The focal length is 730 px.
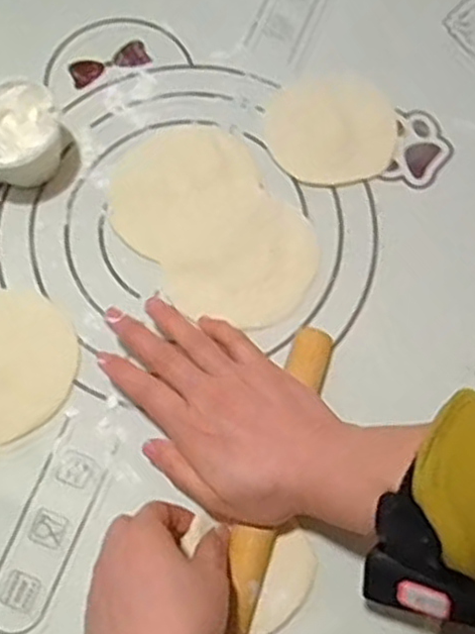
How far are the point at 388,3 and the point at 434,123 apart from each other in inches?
4.52

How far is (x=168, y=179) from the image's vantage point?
540 millimetres

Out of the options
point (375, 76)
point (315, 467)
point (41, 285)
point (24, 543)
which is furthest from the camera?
point (375, 76)

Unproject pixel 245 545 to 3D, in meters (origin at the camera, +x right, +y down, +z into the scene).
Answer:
(0.005, 0.138, 0.438)

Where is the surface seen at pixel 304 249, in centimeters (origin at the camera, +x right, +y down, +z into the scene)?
(4.8, -4.8, 52.6)

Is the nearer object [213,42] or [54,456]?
[54,456]

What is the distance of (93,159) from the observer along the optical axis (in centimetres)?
55.5

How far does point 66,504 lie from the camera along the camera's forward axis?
1.563 ft

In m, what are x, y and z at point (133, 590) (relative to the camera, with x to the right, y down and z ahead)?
(-0.052, 0.136, 0.363)

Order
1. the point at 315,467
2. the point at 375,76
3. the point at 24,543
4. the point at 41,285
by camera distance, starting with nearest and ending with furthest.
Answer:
the point at 315,467, the point at 24,543, the point at 41,285, the point at 375,76

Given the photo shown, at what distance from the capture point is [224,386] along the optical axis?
0.445 meters

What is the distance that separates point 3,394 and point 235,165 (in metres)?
0.235

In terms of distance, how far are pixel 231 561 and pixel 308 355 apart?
138 mm

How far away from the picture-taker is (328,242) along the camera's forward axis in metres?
0.531

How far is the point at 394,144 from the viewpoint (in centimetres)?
55.1

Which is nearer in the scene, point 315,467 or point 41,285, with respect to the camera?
point 315,467

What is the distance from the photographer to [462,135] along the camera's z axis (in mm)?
559

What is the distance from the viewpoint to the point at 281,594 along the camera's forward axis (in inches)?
17.92

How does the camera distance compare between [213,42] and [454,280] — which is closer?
[454,280]

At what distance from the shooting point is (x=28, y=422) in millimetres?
490

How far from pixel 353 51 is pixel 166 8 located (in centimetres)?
15.9

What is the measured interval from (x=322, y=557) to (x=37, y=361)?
0.759 feet

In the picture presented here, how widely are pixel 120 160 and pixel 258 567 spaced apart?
1.002 ft
